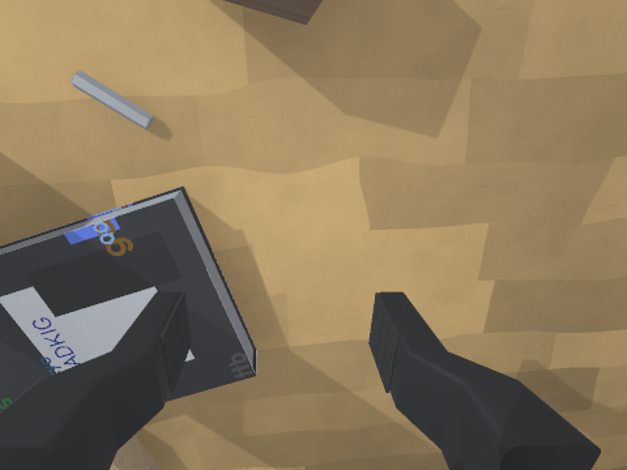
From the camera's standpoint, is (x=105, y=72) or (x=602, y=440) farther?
(x=602, y=440)

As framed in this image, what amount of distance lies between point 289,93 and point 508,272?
7.33 inches

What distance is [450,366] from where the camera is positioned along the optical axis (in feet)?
0.257

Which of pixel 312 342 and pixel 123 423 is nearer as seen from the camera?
pixel 123 423

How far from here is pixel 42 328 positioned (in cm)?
17.3

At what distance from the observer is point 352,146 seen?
0.609 ft

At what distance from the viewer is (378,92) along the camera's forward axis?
0.177 metres

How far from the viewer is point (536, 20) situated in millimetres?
176

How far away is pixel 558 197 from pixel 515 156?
4.4 cm

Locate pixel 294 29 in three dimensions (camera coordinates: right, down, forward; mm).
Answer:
(-10, -99, 159)

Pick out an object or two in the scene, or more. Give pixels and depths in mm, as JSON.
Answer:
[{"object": "book", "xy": [64, 306], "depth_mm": 170}]

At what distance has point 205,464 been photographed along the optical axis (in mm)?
271

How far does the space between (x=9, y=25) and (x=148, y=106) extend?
0.067 meters

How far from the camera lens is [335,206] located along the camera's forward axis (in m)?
0.198

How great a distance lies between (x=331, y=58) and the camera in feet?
0.546

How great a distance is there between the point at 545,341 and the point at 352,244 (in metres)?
0.177

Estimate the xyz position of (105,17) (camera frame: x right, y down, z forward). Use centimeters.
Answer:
(-9.7, -10.1, 14.4)
